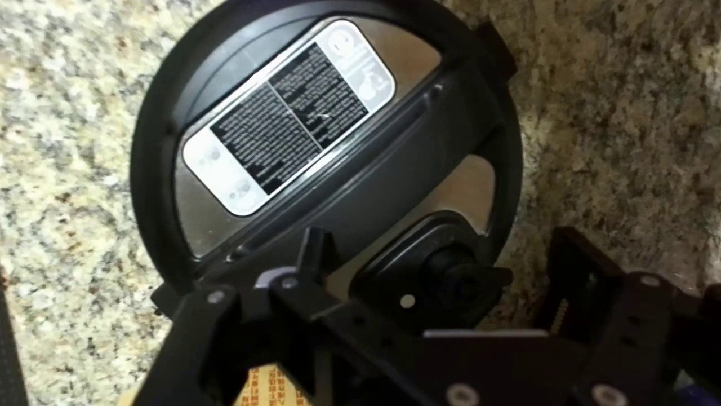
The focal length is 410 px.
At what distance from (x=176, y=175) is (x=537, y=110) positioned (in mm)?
224

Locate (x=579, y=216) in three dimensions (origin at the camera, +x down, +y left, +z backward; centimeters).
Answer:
(0.9, -15.7, -30.0)

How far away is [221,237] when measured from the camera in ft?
0.668

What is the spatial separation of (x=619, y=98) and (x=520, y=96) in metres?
0.077

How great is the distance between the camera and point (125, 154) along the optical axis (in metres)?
0.229

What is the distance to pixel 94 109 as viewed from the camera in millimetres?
222

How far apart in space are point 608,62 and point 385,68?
17.6cm

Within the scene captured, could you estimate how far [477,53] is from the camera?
216mm

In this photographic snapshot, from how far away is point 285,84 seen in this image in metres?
0.192

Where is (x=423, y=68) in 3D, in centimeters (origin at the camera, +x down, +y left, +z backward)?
(-6.7, -3.0, -20.5)

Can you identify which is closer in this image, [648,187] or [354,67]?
[354,67]

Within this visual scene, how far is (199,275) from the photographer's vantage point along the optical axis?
7.65 inches

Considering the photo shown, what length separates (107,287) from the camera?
0.242 m

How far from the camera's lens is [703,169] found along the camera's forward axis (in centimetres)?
31.5

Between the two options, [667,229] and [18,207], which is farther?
[667,229]

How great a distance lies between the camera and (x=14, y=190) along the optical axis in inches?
8.76

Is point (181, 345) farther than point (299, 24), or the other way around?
point (299, 24)

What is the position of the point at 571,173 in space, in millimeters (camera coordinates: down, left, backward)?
(-21, -147, -291)

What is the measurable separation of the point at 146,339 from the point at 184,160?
131 millimetres

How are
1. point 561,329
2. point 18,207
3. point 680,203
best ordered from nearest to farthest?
point 18,207 → point 561,329 → point 680,203

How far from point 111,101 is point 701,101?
0.391 metres

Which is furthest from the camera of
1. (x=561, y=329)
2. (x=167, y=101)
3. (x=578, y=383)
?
(x=561, y=329)

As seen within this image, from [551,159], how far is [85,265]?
300 mm
